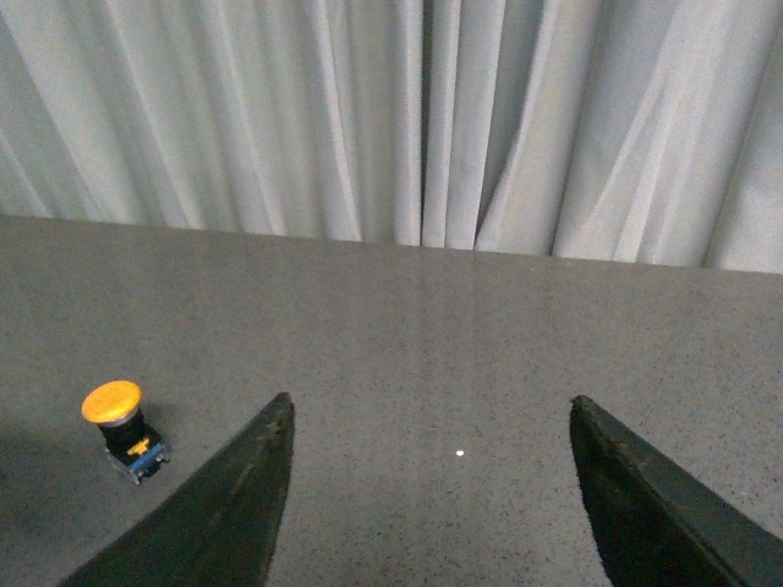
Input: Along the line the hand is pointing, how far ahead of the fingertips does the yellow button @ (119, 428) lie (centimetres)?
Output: About 16.6 cm
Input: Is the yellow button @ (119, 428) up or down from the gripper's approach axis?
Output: Down
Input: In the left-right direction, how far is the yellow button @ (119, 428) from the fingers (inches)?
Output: Left: 7.7 in
